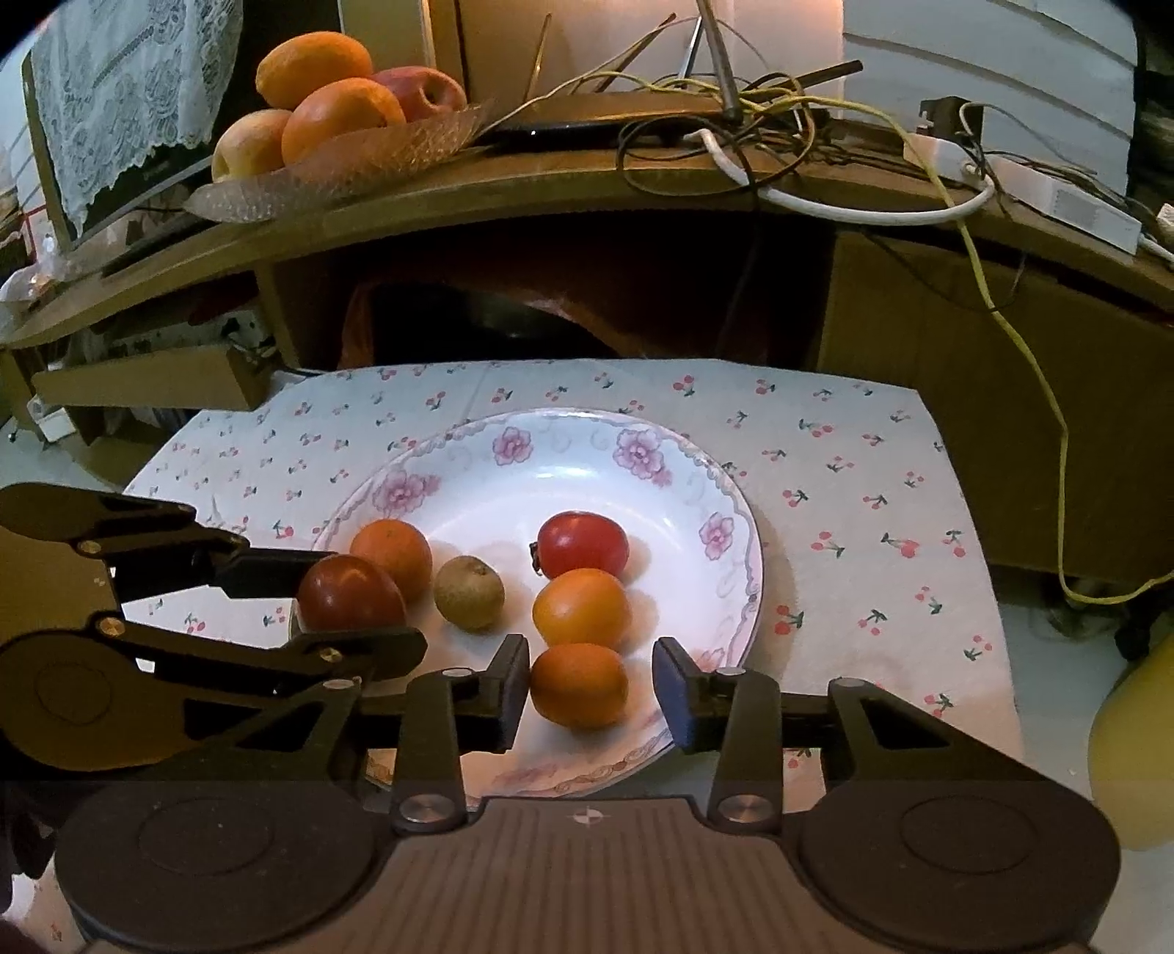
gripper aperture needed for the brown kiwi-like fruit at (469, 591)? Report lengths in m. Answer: I'd estimate 0.030 metres.
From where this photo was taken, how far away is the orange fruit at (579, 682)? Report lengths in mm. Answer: 136 millimetres, roughly.
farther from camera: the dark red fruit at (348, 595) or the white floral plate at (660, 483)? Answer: The white floral plate lies farther out.
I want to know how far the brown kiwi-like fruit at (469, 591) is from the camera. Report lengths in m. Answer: About 0.194 metres.
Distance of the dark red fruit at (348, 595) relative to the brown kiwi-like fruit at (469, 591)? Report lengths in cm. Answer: About 4.6 centimetres.
